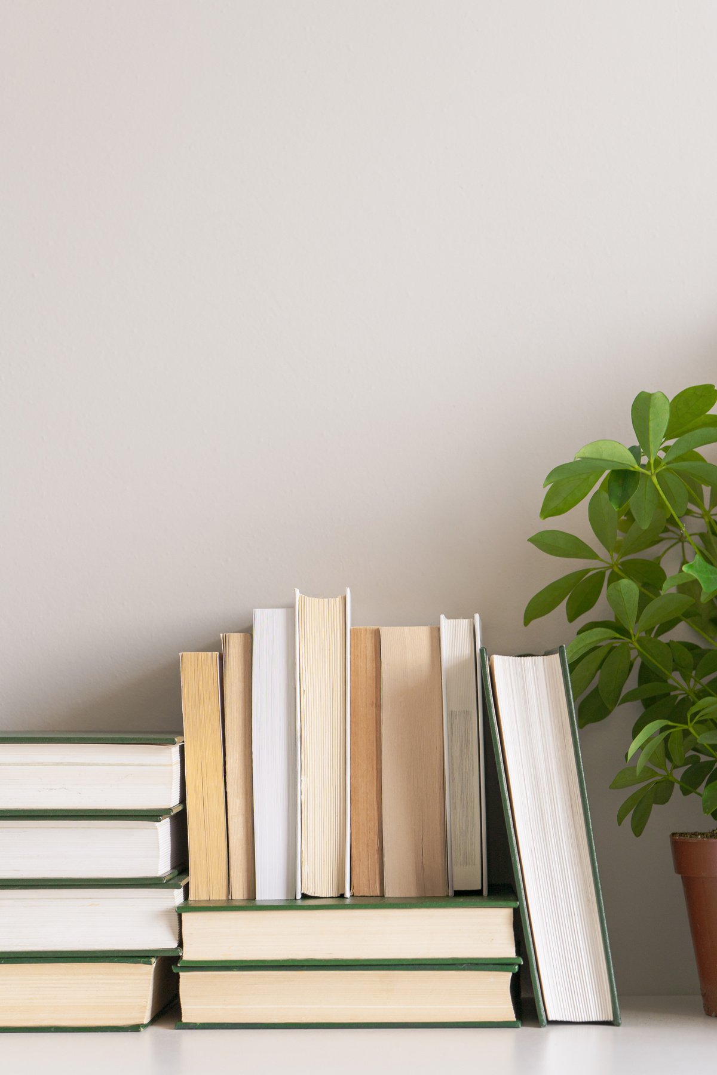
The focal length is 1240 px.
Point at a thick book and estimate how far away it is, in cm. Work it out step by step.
Location: (549, 838)
Endpoints: (520, 657), (582, 1021)
Size in the image = sqrt((582 - 520)^2 + (1021 - 657)^2) = 369 px
Physical size: about 20.5 cm
Depth = focal length * physical size / size in the image = 1240 * 20.5 / 369 = 68.9 cm
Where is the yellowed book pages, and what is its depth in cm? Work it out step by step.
Location: (348, 995)
Endpoints: (180, 995), (508, 995)
Size in the image = 508 - 180 = 328 px
Physical size: about 18.0 cm
Depth = focal length * physical size / size in the image = 1240 * 18.0 / 328 = 68.0 cm
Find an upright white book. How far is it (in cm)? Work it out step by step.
Location: (273, 752)
Endpoints: (273, 608), (275, 899)
Size in the image = sqrt((275 - 273)^2 + (899 - 608)^2) = 291 px
Physical size: about 17.0 cm
Depth = focal length * physical size / size in the image = 1240 * 17.0 / 291 = 72.4 cm
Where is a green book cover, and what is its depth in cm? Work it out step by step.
Location: (357, 901)
Endpoints: (180, 908), (515, 897)
Size in the image = sqrt((515 - 180)^2 + (908 - 897)^2) = 335 px
Physical size: about 18.6 cm
Depth = focal length * physical size / size in the image = 1240 * 18.6 / 335 = 68.8 cm
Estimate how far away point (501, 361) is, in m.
0.832
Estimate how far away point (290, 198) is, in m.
0.843
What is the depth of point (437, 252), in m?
0.838
